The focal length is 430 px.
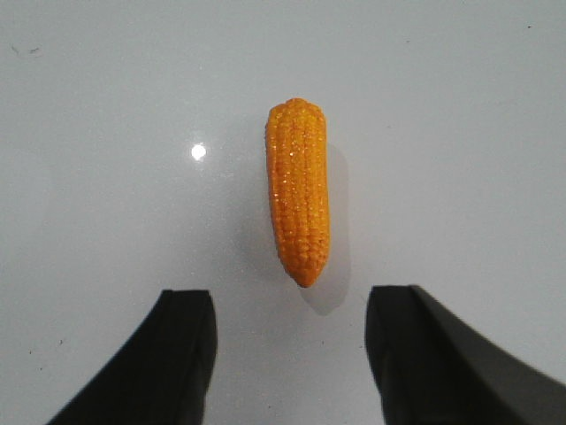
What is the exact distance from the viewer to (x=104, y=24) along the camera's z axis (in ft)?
1.39

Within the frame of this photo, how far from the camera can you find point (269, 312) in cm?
30.6

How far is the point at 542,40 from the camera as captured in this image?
359 mm

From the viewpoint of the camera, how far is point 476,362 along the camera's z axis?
78 mm

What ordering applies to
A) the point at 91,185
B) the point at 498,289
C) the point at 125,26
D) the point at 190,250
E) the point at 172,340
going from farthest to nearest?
1. the point at 125,26
2. the point at 91,185
3. the point at 190,250
4. the point at 498,289
5. the point at 172,340

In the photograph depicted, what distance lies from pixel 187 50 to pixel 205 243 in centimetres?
18.5

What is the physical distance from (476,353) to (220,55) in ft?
1.19

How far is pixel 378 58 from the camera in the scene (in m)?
0.37

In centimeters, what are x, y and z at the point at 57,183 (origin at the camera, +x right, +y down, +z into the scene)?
(-18.4, -1.5, 36.3)

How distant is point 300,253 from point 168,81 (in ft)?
0.69

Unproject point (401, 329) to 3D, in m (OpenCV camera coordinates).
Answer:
(0.026, 0.028, 0.095)

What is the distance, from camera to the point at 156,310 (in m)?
0.10

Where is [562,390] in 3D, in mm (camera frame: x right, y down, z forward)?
(45, 30, 70)

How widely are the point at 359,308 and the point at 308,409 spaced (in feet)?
0.24

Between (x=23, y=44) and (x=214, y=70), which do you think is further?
(x=23, y=44)

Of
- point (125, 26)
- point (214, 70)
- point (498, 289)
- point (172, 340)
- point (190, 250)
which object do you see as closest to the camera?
point (172, 340)

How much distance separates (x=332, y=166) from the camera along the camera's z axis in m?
0.34

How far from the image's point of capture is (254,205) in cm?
33.7

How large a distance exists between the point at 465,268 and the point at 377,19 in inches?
8.94

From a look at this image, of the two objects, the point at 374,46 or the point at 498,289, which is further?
the point at 374,46

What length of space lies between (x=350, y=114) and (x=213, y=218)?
13.9 centimetres

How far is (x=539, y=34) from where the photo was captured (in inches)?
14.25

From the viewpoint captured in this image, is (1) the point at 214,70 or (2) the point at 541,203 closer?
(2) the point at 541,203
